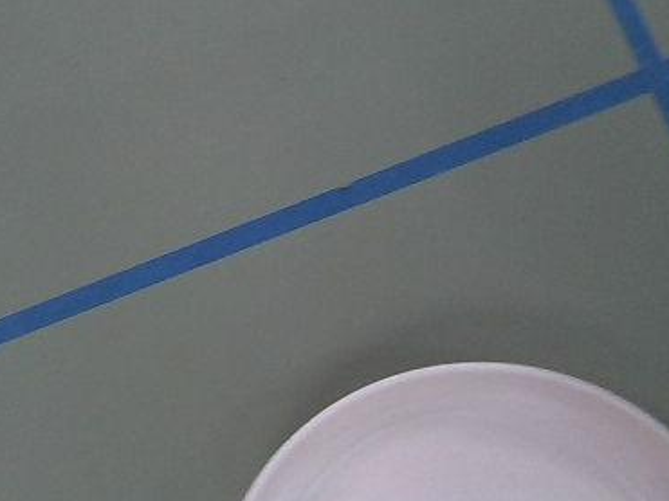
> Would you say the spot at pixel [619, 139] lies more than 61 cm from where the camera is? True or false?
False
> What's the depth to the spot at pixel [116, 446], in cm? Roughly is fine.
33
> The spot at pixel [94, 424] — depth, in cm? Roughly is fine.
33
> For the log: distance between the spot at pixel [94, 424] and the spot at pixel [274, 264], in cm? Roughly is fine.
10
> Between the spot at pixel [619, 139] and the spot at pixel [116, 446], what's the distance, in cm? Roughly is fine.
24
